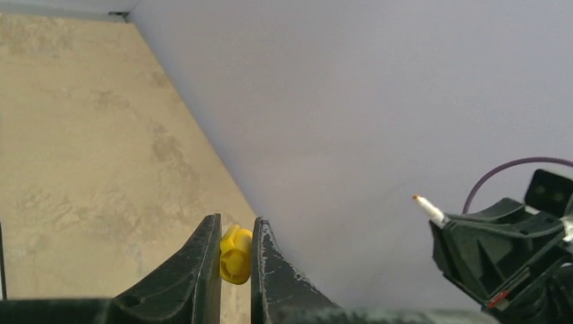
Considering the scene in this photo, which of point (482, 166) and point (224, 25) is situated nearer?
point (482, 166)

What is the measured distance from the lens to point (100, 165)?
1.890 feet

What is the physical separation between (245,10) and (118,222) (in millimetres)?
493

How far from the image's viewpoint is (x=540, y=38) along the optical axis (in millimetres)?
635

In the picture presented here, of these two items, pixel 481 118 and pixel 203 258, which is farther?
pixel 481 118

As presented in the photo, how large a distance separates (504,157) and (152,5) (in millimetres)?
788

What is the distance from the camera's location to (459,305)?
801 mm

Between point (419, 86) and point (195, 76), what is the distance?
0.475 meters

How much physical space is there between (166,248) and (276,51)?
0.444m

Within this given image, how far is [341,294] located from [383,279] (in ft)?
0.358

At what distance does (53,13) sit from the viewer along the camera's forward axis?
2.147 feet

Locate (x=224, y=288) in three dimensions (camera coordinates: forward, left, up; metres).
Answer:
(0.678, 0.112, -0.227)

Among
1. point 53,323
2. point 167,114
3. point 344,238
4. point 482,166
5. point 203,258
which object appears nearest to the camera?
point 53,323

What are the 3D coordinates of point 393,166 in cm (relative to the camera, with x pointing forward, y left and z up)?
(77.2, -21.0, -0.9)

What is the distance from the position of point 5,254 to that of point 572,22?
0.848 metres

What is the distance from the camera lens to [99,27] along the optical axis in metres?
0.734

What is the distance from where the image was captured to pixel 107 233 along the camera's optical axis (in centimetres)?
53.0

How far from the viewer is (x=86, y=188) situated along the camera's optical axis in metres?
0.536

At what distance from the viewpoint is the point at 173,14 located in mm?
835

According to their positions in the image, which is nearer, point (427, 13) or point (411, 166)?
point (427, 13)

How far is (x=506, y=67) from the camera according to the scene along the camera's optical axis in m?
0.662

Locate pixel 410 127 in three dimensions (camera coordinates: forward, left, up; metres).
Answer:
(0.741, -0.233, 0.065)

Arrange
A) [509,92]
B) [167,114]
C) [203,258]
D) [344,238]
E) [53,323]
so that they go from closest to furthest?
[53,323]
[203,258]
[509,92]
[167,114]
[344,238]
